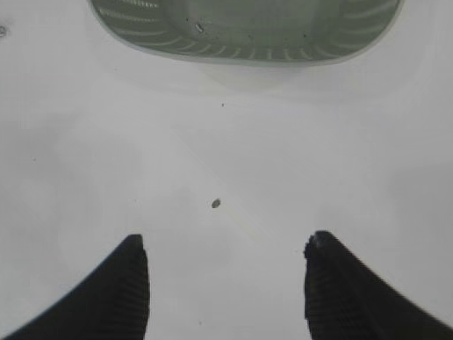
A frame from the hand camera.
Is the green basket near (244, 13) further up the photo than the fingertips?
Yes

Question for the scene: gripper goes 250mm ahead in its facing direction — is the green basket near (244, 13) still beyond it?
No

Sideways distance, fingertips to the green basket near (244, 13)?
Right: 0.7in

